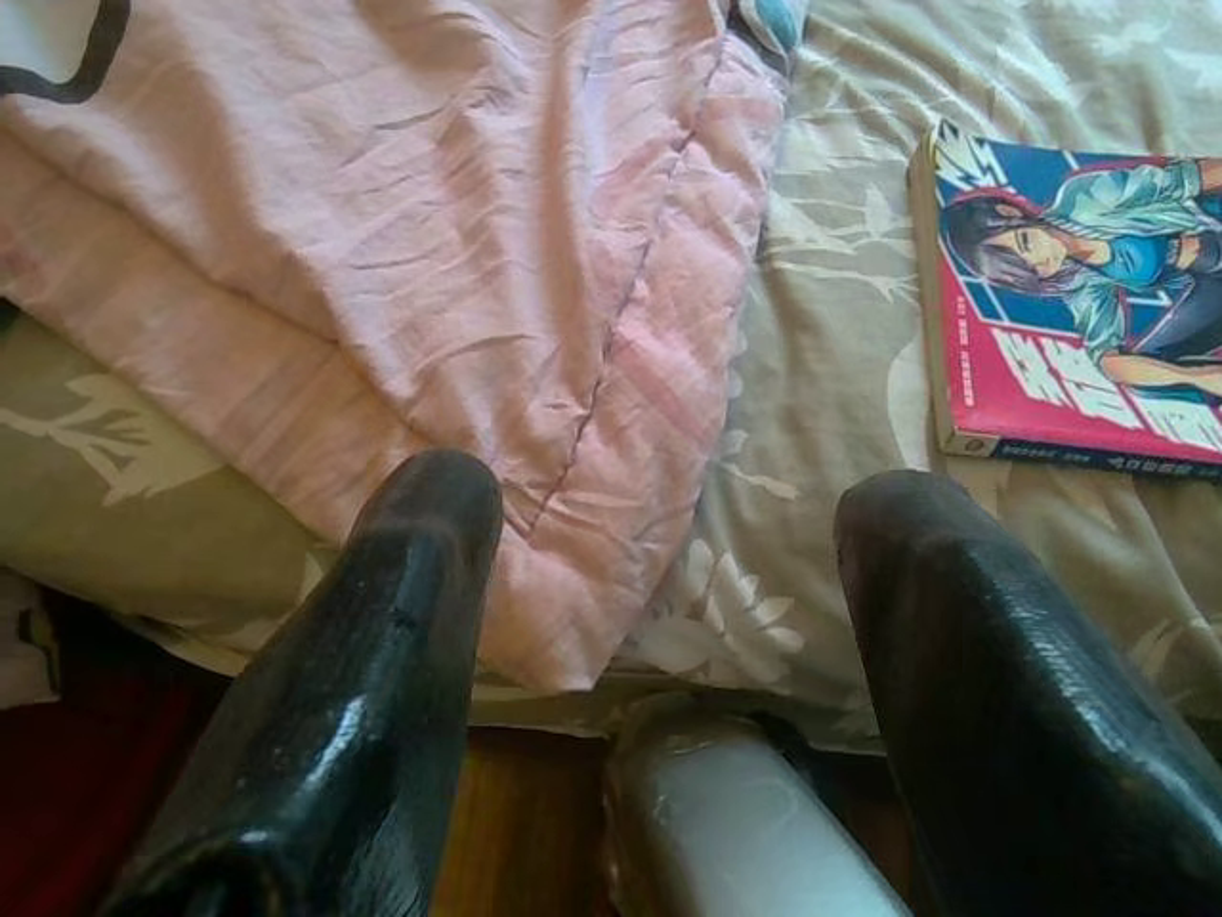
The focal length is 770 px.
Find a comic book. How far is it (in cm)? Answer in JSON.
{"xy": [1072, 266], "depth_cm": 31.8}
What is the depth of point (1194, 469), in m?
0.286
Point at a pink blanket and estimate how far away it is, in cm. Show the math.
Location: (367, 234)
Opposite edges: (79, 344), (730, 344)
Size in pixels = 730 - 79 = 651 px
Physical size ≈ 23.5 cm
Depth = focal length * physical size / size in pixels = 770 * 23.5 / 651 = 27.8 cm
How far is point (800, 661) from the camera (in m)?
0.302
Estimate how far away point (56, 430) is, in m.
0.277
